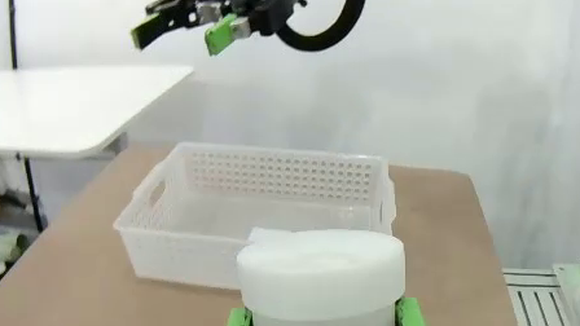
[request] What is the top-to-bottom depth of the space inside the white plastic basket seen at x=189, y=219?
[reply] 7 cm
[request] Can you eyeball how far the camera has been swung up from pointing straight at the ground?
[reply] 62 degrees
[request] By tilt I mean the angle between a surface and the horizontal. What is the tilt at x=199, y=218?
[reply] 1 degree
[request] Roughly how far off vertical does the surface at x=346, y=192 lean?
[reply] 2 degrees
